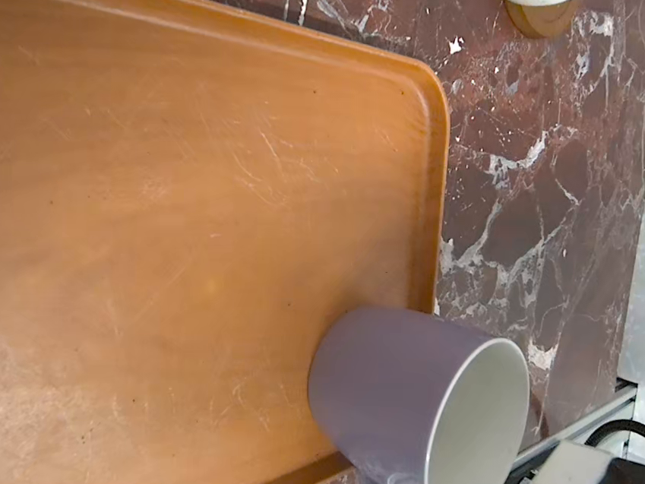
**What's the camera depth reading for the point at (479,260)? A rough figure will do. Use a full sentence.**
The camera's distance to the point at (479,260) comes out to 386 mm.

**What's the camera depth reading for the point at (293,99)? A rough figure will do. Use a full sentence.**
The camera's distance to the point at (293,99) comes out to 250 mm.

**What's the camera depth reading for the point at (196,292)? A rough figure will do. Use a full sentence.**
The camera's distance to the point at (196,292) comes out to 229 mm.

**What's the camera depth reading for the point at (640,342)? A rough figure will do. Use a full sentence.**
The camera's distance to the point at (640,342) comes out to 680 mm.

**What's the camera depth reading for the point at (32,253)? A rough figure will do. Use a full sentence.**
The camera's distance to the point at (32,253) comes out to 184 mm.

**What's the camera depth reading for the point at (250,207)? A rough figure will do. Use a full sentence.**
The camera's distance to the point at (250,207) comes out to 242 mm.

**What's the distance from my viewpoint to the point at (83,309)? A rough figure will do. Use a full sentence.**
The distance from the camera to the point at (83,309) is 199 mm.

**Give the 3D distance separating the point at (479,260) and the point at (83,309). A rough figure will do. Use a full sentence.**
The point at (83,309) lies at a distance from the point at (479,260) of about 283 mm.

